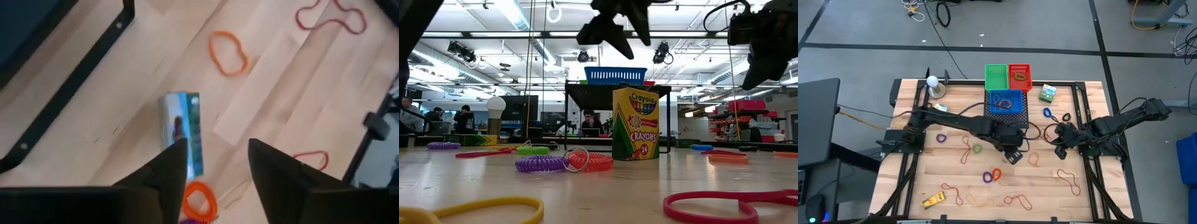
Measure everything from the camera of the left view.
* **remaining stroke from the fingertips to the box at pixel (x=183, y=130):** 5.4 centimetres
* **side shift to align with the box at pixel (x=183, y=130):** left: 2.4 centimetres
